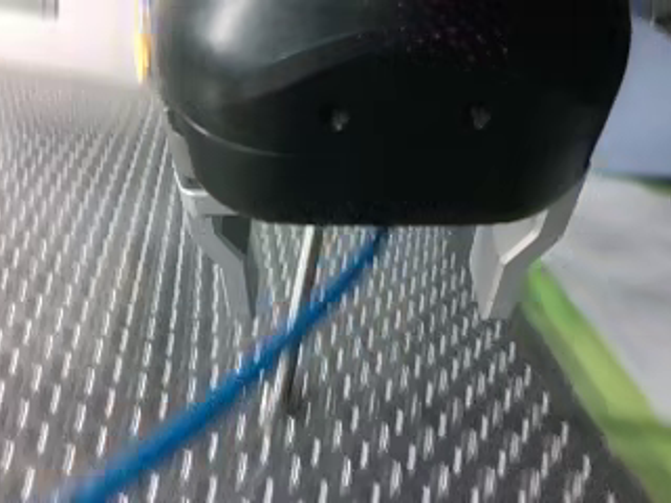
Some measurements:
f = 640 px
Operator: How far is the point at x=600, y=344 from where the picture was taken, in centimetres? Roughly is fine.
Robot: approx. 38 cm
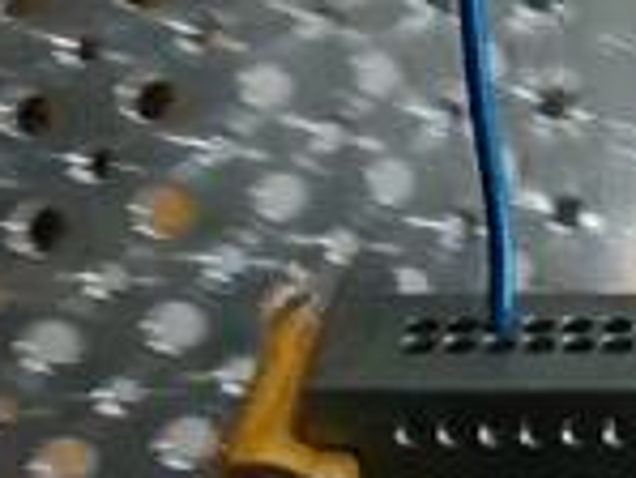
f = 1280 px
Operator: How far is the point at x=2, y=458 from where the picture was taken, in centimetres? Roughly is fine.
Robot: approx. 23 cm
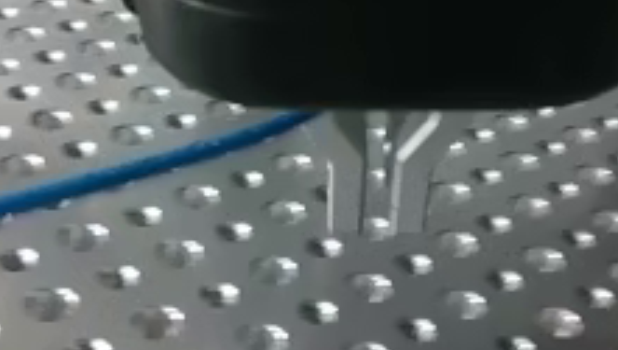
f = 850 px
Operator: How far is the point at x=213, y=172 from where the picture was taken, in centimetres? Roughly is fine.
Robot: approx. 20 cm
